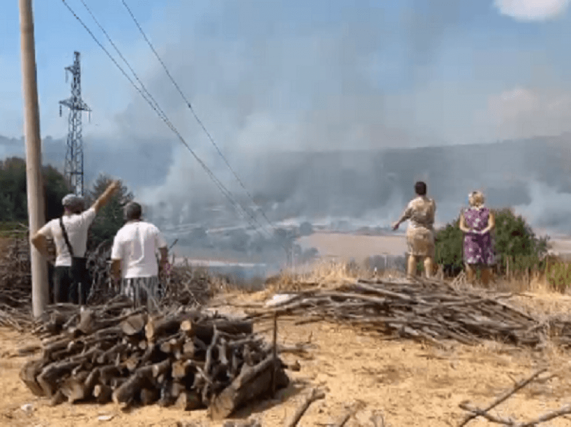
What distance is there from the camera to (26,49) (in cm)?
916

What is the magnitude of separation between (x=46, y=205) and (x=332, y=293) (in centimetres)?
1763

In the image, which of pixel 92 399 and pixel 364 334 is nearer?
pixel 92 399

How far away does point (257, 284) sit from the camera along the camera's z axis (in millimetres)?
12891

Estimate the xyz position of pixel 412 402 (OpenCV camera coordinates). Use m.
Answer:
(0.98, 1.47, 5.98)

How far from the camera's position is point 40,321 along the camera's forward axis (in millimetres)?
7934

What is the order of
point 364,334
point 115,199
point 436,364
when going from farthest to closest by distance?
point 115,199 → point 364,334 → point 436,364

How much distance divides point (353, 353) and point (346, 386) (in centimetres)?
130

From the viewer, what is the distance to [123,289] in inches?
291

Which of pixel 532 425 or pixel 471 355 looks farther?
pixel 471 355

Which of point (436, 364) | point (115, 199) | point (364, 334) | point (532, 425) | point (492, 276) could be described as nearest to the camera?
point (532, 425)

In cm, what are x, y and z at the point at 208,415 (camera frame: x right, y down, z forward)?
(-57, 150, 572)

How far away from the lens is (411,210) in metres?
11.0

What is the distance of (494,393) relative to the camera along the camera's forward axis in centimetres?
623

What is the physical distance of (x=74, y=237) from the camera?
324 inches

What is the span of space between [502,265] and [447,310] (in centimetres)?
791

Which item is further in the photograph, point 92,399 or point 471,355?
point 471,355

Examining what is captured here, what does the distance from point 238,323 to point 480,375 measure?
2.20 metres

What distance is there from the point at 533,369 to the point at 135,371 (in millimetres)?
3658

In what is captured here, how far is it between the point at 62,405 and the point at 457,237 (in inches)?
468

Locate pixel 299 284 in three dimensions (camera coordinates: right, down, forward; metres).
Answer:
(0.20, 1.03, 11.20)

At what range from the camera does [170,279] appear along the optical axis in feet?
35.1

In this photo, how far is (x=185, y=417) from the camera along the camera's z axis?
573cm
